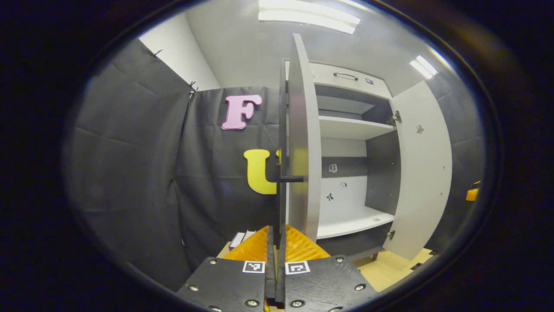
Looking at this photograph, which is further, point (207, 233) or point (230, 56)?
point (230, 56)

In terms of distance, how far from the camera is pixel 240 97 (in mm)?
876

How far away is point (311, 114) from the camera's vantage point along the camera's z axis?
147 millimetres

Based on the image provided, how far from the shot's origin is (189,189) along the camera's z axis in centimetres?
75.8

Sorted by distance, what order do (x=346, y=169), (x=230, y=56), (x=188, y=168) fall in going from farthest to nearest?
(x=230, y=56), (x=188, y=168), (x=346, y=169)

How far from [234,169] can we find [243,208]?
0.930ft

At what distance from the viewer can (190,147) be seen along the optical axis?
0.790 meters

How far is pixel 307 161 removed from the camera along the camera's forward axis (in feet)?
0.464

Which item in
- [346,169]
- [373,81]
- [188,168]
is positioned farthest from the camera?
[188,168]

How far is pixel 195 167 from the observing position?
78.2 centimetres

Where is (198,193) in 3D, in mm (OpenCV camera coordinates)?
(-498, 253, 766)

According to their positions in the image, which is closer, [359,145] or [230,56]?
[359,145]

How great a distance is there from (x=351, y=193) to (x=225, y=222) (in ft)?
2.570

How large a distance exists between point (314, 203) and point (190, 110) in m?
1.038

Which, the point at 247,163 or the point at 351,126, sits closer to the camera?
the point at 351,126

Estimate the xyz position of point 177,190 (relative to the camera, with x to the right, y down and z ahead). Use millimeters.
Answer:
(-651, 243, 733)

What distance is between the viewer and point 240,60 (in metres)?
1.534

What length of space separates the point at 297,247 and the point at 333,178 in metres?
0.594

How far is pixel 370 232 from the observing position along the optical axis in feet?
1.711

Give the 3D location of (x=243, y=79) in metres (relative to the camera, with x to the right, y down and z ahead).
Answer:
(-0.561, -1.582, 2.046)

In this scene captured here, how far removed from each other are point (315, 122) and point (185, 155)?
89.8cm

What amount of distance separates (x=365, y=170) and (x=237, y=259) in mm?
765

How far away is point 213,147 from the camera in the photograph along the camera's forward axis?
819 millimetres
